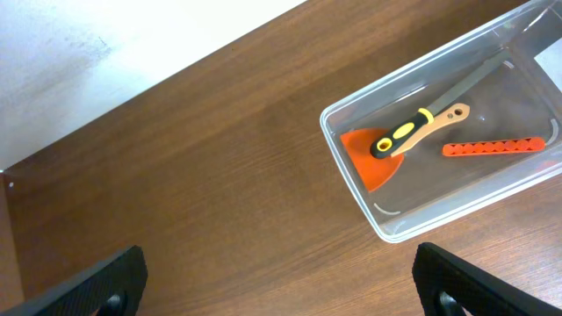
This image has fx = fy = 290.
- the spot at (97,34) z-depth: 0.409 m.
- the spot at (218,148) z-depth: 0.503 m.
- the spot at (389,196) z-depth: 0.429 m.
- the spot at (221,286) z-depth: 0.463 m.
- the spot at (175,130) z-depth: 0.529 m.
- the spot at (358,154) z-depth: 0.441 m.
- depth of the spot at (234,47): 0.529 m.
